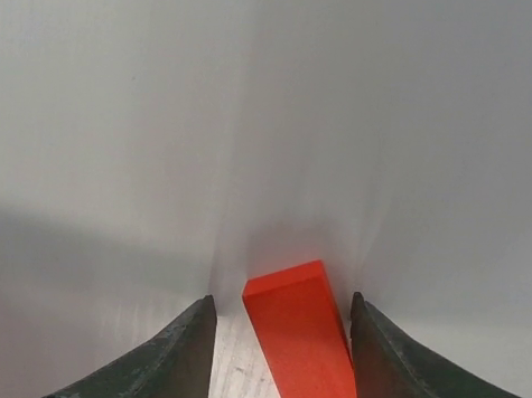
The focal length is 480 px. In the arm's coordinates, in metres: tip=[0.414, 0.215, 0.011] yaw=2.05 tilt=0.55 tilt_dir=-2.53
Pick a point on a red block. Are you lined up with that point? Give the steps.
Red block: pixel (288, 297)
Spot straight below the gripper: (282, 308)
Gap right in the picture ~ 0.003 m
Gap up in the picture ~ 0.008 m
Picture right, in the arm's axes = (cos(yaw), sin(yaw)) = (cos(2.05), sin(2.05)) = (-0.461, 0.887)
Picture up, in the arm's axes = (-sin(yaw), cos(yaw)) = (-0.887, -0.461)
Move = gap right * picture right + gap up * picture up = 0.003 * (-0.461, 0.887) + 0.008 * (-0.887, -0.461) = (-0.008, -0.001) m
Goal = tip + move = (0.414, 0.215) + (-0.008, -0.001) = (0.406, 0.214) m
Length of the move = sqrt((-0.008)**2 + (-0.001)**2) = 0.008 m
Lined up (within 0.02 m)? 0.008 < 0.02, so yes
